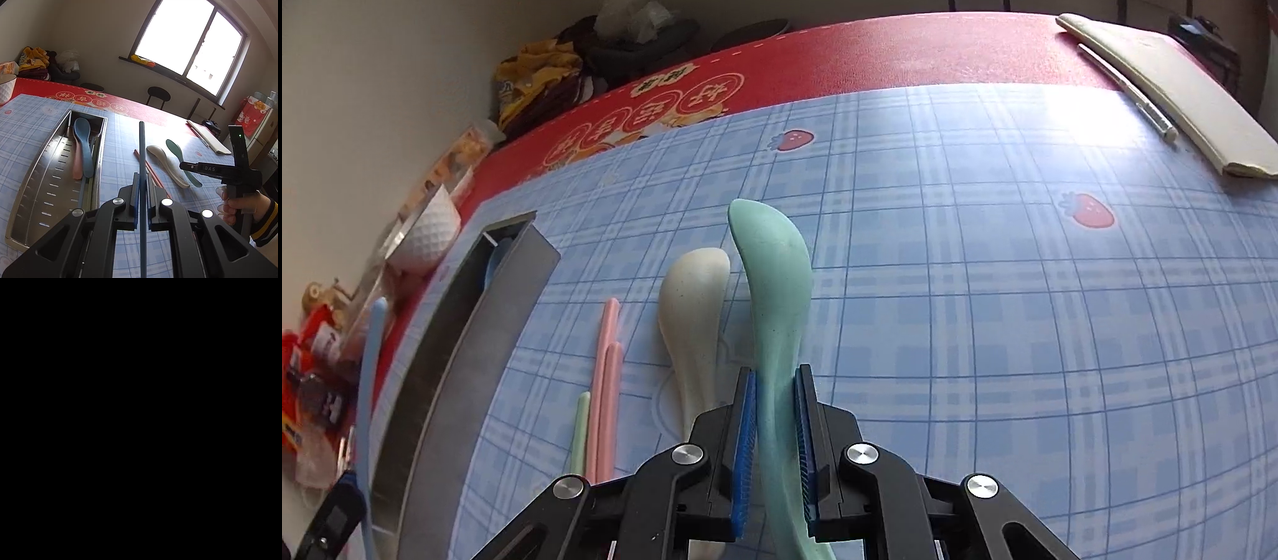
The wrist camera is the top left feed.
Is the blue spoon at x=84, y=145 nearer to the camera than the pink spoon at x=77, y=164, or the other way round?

the pink spoon

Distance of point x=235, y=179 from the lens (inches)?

about 6.1 inches

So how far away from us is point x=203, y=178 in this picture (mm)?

about 313 millimeters

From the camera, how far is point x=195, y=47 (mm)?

about 1209 millimeters

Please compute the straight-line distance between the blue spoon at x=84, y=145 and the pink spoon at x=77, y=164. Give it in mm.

about 41 millimeters

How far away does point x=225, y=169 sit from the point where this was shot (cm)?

about 16.8 centimeters

